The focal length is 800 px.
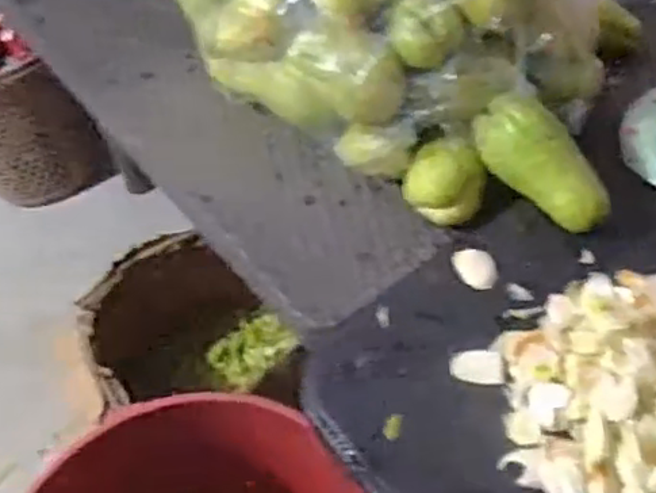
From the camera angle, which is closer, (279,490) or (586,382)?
(586,382)

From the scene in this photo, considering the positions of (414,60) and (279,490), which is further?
(279,490)

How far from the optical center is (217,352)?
60.37 inches

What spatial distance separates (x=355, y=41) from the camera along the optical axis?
88.1 cm

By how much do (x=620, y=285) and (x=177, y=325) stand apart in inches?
35.89

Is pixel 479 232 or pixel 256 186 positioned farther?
pixel 256 186

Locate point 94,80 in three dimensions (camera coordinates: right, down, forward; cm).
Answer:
(-37.1, -26.4, 129.5)

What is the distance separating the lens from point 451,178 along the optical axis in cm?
88.6

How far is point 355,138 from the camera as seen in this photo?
0.96 m

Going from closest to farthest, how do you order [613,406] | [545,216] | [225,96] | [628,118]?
[613,406]
[545,216]
[628,118]
[225,96]

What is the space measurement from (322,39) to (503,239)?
0.30 meters

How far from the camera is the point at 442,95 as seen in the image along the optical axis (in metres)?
0.85

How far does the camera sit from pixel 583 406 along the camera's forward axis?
72.1 centimetres

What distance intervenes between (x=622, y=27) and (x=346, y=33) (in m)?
0.39

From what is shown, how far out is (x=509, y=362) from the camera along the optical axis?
0.78 meters

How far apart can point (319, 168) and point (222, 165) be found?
0.14 metres

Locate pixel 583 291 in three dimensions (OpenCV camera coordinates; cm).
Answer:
(26.0, 4.6, 80.6)

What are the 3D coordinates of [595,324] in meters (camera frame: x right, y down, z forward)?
(0.257, 0.074, 0.760)

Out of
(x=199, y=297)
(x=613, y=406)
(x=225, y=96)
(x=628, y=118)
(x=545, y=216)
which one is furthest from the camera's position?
(x=199, y=297)

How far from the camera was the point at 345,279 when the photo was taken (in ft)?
2.90

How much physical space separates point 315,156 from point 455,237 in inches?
8.95

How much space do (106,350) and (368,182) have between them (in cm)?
68.8

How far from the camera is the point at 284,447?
4.042ft
